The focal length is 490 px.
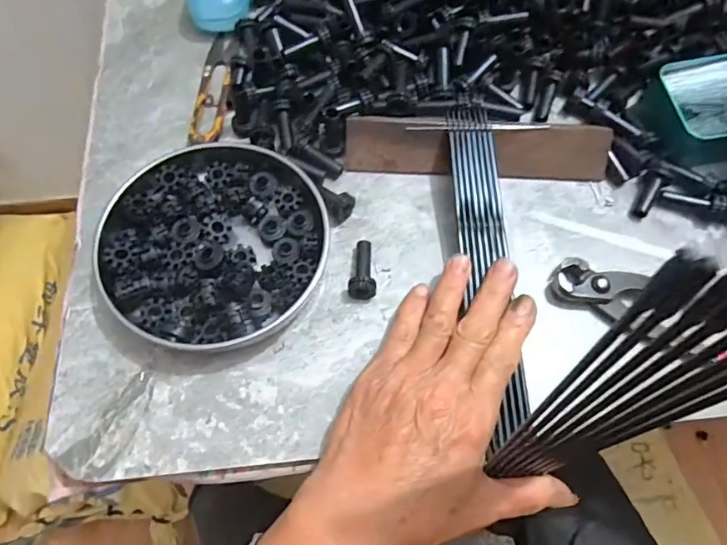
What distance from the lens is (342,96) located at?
0.35 meters

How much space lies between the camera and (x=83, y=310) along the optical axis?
312mm

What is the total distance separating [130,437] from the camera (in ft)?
0.93

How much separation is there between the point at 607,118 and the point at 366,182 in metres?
0.18

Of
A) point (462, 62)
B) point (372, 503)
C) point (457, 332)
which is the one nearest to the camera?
point (372, 503)

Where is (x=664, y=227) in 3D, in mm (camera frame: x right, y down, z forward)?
(206, -31, 337)

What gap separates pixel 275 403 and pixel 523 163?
237 millimetres

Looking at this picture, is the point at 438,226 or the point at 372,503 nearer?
the point at 372,503

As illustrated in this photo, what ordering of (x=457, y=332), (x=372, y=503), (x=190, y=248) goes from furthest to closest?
(x=190, y=248), (x=457, y=332), (x=372, y=503)

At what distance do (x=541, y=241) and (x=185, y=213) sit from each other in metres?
0.24

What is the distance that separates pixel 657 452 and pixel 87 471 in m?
1.10

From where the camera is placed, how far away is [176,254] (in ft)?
1.03

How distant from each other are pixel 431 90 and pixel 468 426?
0.800 ft

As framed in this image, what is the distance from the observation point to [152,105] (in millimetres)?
376

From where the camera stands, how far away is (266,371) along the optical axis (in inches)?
11.70

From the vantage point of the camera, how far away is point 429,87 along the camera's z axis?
0.37 m

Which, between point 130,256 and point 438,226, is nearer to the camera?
point 130,256

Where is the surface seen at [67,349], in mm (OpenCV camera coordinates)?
(-182, 47, 301)

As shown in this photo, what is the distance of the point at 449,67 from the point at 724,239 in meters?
0.23

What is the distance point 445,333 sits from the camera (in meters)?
0.28

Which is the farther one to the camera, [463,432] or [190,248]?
[190,248]

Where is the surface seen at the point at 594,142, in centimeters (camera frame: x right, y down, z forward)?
(16.1, -9.0, 34.2)

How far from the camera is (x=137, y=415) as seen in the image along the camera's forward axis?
28.7cm
